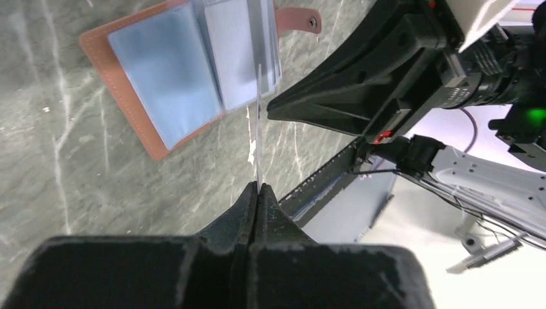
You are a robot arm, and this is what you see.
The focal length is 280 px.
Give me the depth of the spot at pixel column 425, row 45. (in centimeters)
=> 14.5
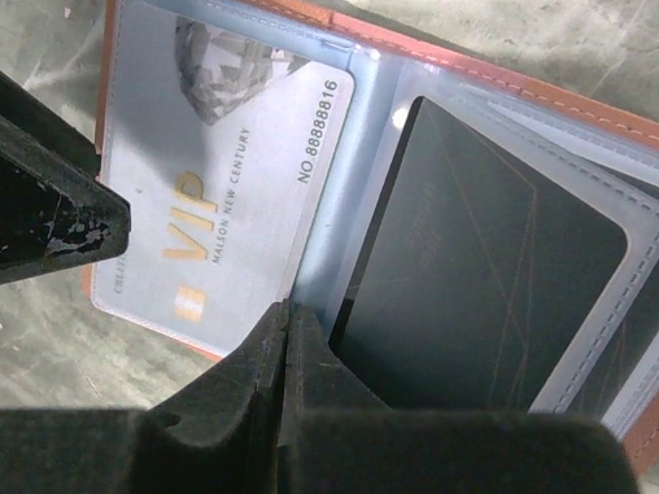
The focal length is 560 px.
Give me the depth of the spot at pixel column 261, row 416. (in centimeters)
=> 7.8
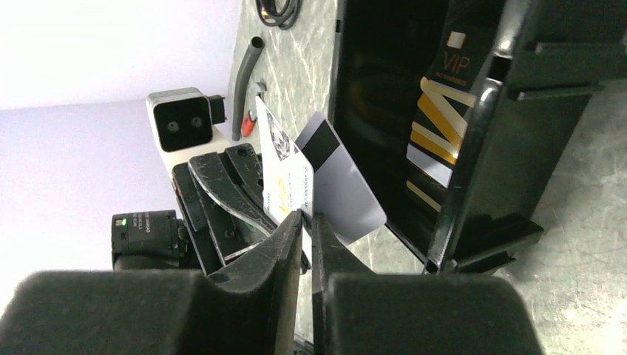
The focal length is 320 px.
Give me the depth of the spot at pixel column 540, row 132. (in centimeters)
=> 13.4
